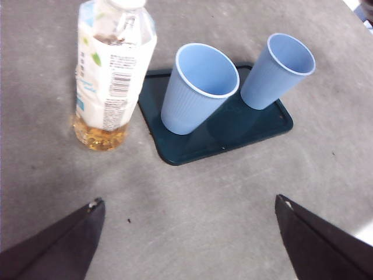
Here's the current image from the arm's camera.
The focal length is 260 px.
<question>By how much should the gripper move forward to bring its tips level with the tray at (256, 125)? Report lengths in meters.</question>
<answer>0.326 m along the approach axis.</answer>
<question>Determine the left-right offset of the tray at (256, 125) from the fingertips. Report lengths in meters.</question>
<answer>0.111 m to the right to line up with the tray at (256, 125).</answer>
